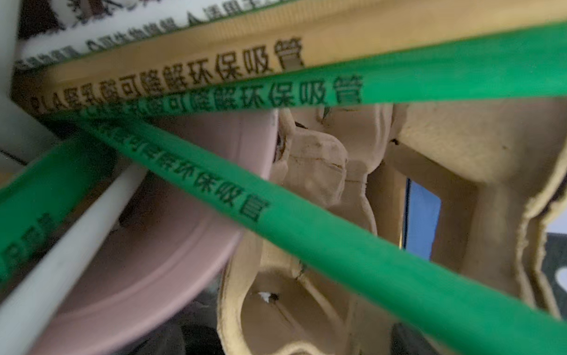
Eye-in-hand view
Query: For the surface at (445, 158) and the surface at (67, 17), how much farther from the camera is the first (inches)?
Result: My estimate is 1.1 inches.
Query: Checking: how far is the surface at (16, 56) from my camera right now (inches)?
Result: Somewhere near 3.3 inches.
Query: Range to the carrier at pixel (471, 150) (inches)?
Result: The depth is 4.0 inches.
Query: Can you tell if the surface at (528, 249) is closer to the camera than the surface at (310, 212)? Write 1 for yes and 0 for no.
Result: 0
